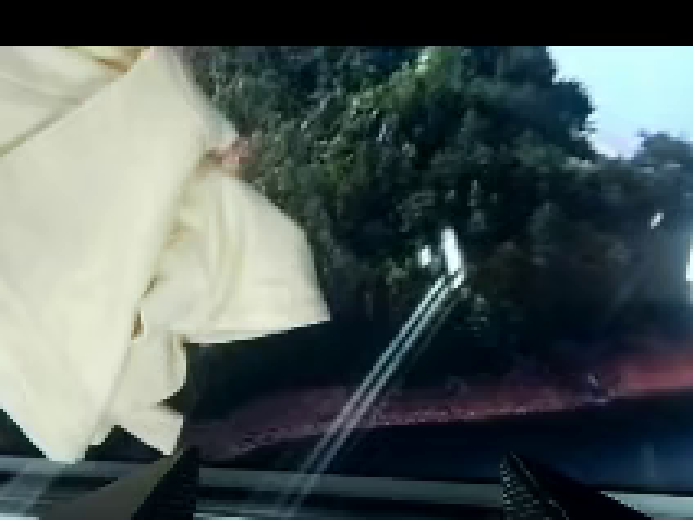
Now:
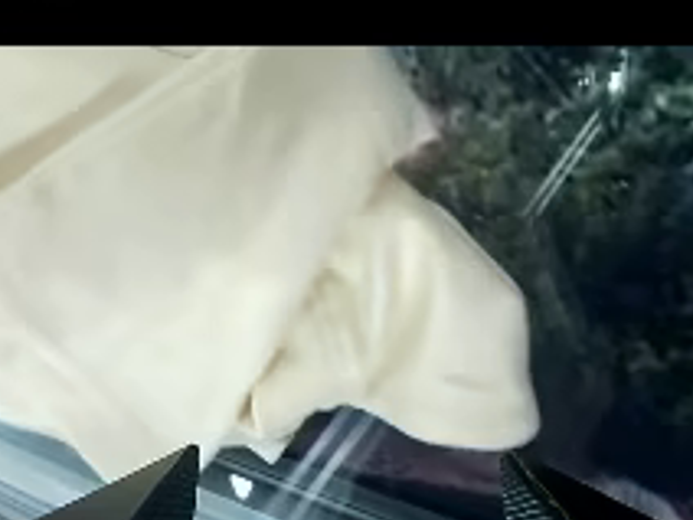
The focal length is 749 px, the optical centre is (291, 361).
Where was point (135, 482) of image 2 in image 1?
on the gripper
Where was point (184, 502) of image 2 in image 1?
on the gripper
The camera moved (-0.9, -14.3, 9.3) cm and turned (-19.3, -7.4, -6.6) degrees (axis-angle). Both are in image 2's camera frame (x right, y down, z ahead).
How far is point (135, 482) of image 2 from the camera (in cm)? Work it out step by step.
In image 1: it moves with the camera, so can't triangulate
Depth ≈ 14.3 cm
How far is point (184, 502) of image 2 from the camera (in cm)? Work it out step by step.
In image 1: it moves with the camera, so can't triangulate
Depth ≈ 15.7 cm
